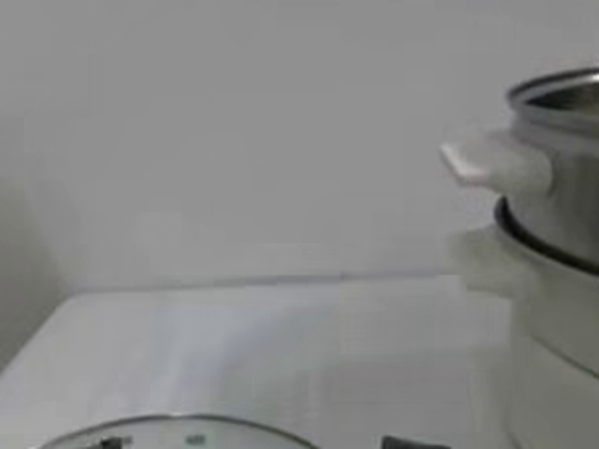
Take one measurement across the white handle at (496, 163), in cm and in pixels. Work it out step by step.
Real size ≈ 5.3 cm
Edge pixels: (445, 163), (550, 163)
Apparent size = 550 - 445 = 105 px
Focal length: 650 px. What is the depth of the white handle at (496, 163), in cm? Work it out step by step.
Distance = focal length × real size / apparent size = 650 × 5.3 / 105 = 32.8 cm
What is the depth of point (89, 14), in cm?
64.9
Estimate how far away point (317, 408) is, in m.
0.495
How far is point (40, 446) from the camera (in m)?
0.491
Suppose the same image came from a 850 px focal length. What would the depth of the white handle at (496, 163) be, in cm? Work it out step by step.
Distance = focal length × real size / apparent size = 850 × 5.3 / 105 = 42.9 cm
